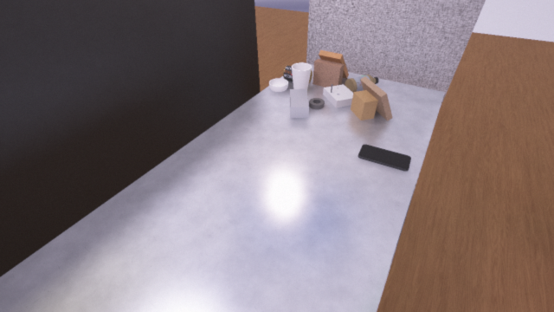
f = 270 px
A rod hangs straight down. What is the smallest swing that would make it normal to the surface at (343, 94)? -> 1°
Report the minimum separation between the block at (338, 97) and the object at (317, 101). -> 1.4 inches
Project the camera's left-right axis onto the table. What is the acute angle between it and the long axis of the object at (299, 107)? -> 88°
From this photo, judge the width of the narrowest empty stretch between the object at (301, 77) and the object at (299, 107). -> 1.8 inches
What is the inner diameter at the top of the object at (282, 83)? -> 3.1 inches
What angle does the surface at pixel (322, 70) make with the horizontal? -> 90°
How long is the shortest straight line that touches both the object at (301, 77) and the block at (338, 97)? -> 2.7 inches
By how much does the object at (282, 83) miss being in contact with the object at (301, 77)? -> 1.0 inches
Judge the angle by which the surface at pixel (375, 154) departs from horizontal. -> 0°
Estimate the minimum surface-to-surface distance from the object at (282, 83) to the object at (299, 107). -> 2.9 inches
